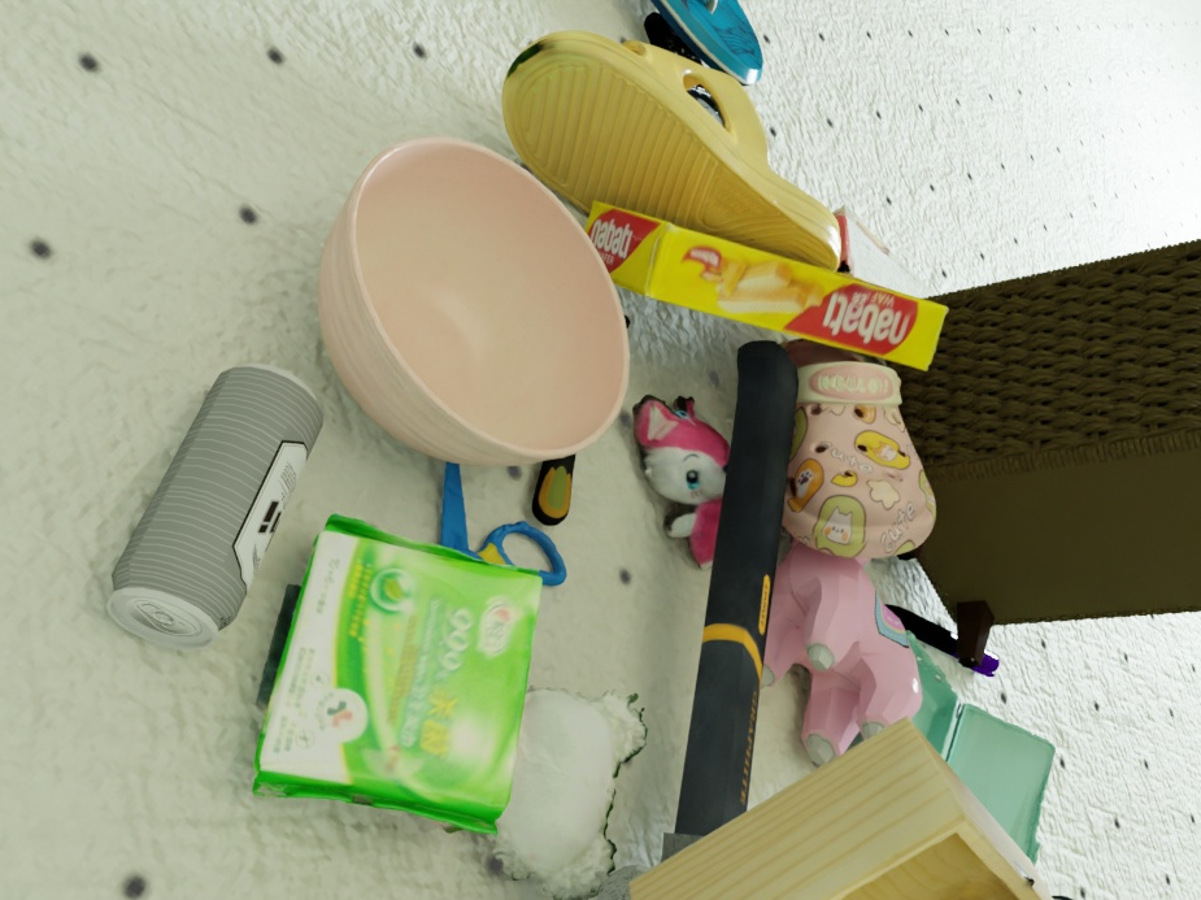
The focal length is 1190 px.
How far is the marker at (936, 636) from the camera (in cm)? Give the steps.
Edge pixels: (886, 607), (997, 670)
Actual size parallel to the image plane ≈ 8.7 cm
Size in pixels = sqrt((997 - 886)^2 + (670 - 607)^2) = 128 px
Depth = focal length * actual size / size in pixels = 1190 * 8.7 / 128 = 80.9 cm
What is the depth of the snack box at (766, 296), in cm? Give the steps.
Edge pixels: (590, 238), (938, 344)
Actual size parallel to the image plane ≈ 20.8 cm
Size in pixels = sqrt((938 - 590)^2 + (344 - 238)^2) = 364 px
Depth = focal length * actual size / size in pixels = 1190 * 20.8 / 364 = 68.0 cm
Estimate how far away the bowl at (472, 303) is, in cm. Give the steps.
Edge pixels: (468, 142), (468, 465)
Actual size parallel to the image plane ≈ 14.6 cm
Size in pixels = 465 - 142 = 323 px
Depth = focal length * actual size / size in pixels = 1190 * 14.6 / 323 = 53.8 cm
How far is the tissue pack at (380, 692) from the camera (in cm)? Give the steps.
Edge pixels: (425, 543), (378, 808)
Actual size parallel to the image plane ≈ 10.5 cm
Size in pixels = sqrt((425 - 378)^2 + (808 - 543)^2) = 269 px
Depth = focal length * actual size / size in pixels = 1190 * 10.5 / 269 = 46.4 cm
